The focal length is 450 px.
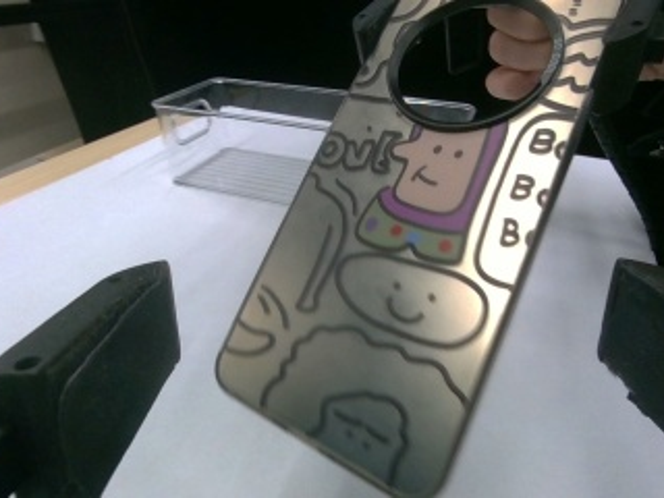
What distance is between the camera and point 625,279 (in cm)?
7.5

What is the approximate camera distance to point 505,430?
0.671 feet

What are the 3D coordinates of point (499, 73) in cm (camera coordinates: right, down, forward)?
(8.4, -8.8, 22.4)

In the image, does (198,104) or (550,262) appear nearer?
(550,262)

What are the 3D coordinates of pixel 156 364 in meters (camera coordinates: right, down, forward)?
(-0.031, 0.021, 0.081)

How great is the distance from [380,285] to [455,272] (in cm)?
2.2

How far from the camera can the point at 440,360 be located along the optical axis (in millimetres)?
121

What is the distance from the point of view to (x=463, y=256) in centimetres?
12.7

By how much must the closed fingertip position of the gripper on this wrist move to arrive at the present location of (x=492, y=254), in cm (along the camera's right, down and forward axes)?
(3.2, -0.6, 1.1)

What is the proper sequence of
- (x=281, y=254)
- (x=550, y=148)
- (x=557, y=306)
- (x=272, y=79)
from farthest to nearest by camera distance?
(x=272, y=79)
(x=557, y=306)
(x=281, y=254)
(x=550, y=148)

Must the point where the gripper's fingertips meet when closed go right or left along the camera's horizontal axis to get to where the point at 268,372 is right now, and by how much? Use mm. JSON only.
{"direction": "left", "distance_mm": 31}

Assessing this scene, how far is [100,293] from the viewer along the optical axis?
74 mm

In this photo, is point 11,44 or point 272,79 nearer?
point 272,79

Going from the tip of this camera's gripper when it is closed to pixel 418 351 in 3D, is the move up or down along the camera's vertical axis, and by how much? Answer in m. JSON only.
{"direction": "down", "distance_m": 0.021}

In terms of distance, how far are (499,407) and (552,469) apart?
3.4 centimetres

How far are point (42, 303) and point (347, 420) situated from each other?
237 mm

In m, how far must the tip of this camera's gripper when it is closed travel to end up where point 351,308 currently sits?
0.025

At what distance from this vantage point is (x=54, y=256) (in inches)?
12.53

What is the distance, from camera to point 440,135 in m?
0.142

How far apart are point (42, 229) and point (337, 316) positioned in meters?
0.310

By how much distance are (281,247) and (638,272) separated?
10.3 centimetres

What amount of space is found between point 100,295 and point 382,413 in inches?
3.10

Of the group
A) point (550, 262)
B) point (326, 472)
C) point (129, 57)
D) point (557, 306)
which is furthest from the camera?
point (129, 57)

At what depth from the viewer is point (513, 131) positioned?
132 millimetres

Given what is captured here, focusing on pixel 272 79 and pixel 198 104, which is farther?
pixel 272 79

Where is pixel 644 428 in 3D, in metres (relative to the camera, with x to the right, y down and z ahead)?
(0.147, 0.084, 0.206)

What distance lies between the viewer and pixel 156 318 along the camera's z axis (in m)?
0.079
